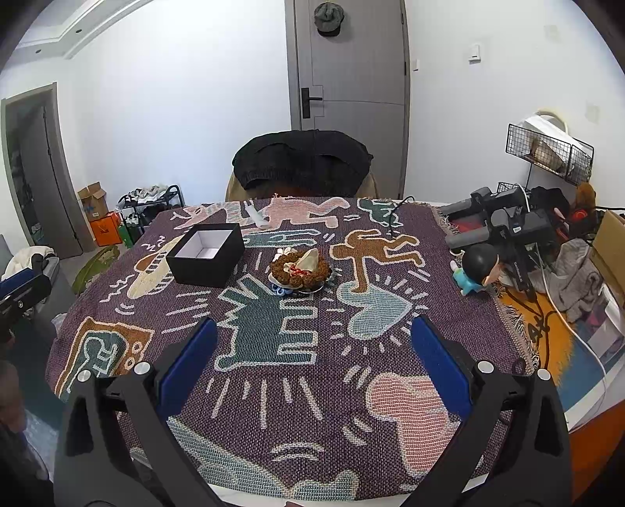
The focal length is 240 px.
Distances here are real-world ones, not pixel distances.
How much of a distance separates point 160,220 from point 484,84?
1.330 meters

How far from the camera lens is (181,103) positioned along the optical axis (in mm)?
1427

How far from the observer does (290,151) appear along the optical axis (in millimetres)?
769

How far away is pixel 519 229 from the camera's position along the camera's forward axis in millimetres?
297

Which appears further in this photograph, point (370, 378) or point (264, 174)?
point (264, 174)

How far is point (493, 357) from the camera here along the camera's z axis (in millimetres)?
230

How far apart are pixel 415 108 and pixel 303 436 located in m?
1.858

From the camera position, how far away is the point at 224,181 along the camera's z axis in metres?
1.844

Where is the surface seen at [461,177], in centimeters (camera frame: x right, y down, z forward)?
(74.6, -36.6, 100.2)

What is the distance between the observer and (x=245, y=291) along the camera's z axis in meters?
0.373

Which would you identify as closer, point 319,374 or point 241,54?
point 319,374

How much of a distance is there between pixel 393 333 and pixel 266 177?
615 millimetres

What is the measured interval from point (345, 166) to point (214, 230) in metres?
0.486

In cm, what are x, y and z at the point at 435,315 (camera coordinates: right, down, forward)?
(17.9, 9.5, 30.9)

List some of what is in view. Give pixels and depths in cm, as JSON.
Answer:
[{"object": "small figurine", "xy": [477, 269], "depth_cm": 29.4}]

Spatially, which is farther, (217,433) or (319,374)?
(319,374)

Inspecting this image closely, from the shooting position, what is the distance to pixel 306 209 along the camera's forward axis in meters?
0.603

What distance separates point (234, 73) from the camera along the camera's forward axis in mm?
1343
